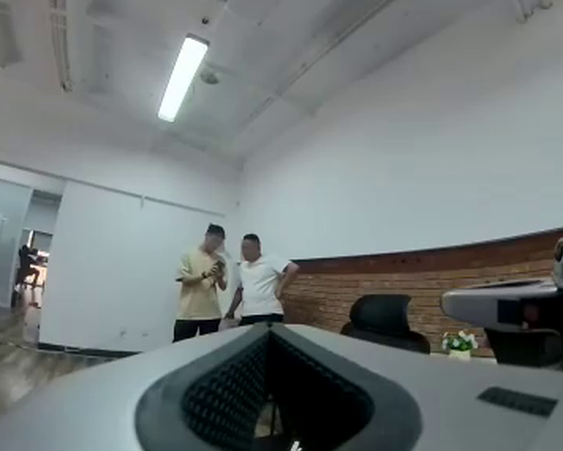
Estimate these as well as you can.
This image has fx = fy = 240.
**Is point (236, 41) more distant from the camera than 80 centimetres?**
yes

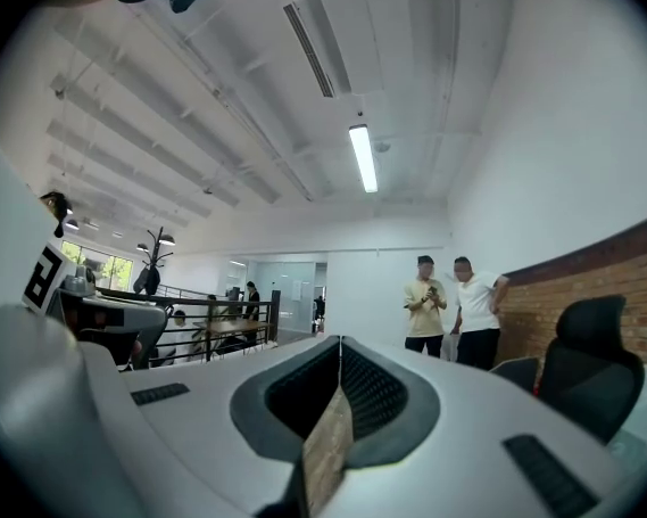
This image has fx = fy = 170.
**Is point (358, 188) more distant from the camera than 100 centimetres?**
yes

